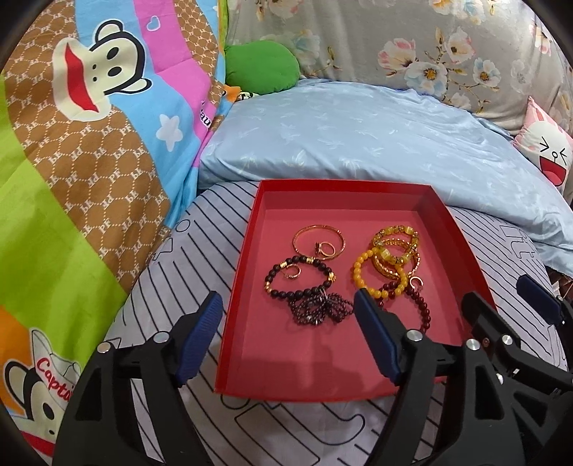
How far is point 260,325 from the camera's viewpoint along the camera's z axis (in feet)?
0.631

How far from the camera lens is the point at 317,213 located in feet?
0.968

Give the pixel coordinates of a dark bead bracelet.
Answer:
(276,290)

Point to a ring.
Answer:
(325, 248)

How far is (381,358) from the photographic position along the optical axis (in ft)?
0.226

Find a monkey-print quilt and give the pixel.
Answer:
[90, 125]

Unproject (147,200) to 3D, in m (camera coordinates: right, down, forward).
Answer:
(-0.186, -0.043, 0.251)

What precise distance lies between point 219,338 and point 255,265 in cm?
8.9

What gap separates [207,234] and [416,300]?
10.39 inches

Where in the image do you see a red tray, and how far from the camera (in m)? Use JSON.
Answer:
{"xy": [455, 229], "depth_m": 0.203}

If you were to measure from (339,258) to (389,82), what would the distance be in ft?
3.263

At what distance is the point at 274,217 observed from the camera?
29.5 cm

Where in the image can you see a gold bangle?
(304, 230)

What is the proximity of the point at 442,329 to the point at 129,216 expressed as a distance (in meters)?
0.372

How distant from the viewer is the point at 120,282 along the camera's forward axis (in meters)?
0.207

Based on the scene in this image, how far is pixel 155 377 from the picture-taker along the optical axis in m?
0.049

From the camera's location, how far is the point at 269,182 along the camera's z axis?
10.88 inches

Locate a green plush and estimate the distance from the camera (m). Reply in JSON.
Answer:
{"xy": [261, 66], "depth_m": 0.679}

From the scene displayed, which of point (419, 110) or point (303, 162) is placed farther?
point (419, 110)

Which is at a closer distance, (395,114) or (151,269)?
(151,269)

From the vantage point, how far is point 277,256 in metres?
0.249

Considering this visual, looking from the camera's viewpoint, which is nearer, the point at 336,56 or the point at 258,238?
the point at 258,238

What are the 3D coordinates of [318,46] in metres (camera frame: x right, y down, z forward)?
(0.141, -0.827, 0.708)
